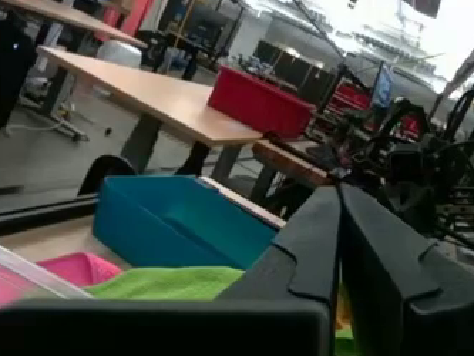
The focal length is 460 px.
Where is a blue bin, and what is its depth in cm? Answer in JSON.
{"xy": [204, 224], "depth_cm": 69.7}
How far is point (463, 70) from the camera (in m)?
5.10
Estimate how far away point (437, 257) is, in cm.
7.1
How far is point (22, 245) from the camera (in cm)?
47.0
